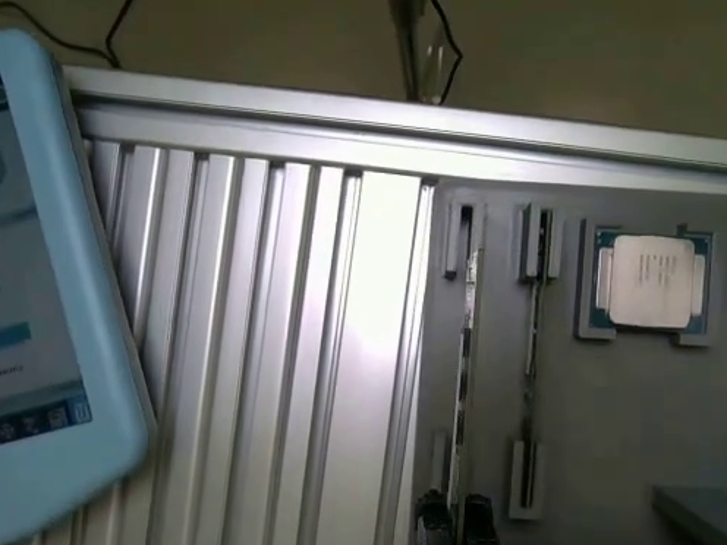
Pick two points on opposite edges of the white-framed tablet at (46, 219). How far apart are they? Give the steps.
Real size ≈ 21.7 cm
Edge pixels: (46, 52), (46, 528)
Apparent size = 528 - 52 = 476 px
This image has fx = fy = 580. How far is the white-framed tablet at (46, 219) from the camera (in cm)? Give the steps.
Depth = focal length × real size / apparent size = 580 × 21.7 / 476 = 26.4 cm
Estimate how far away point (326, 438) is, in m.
0.296
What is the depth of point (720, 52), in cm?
113.3
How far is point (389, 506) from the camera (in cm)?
29.4
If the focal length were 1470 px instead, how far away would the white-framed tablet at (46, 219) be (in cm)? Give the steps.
Depth = focal length × real size / apparent size = 1470 × 21.7 / 476 = 67.0 cm
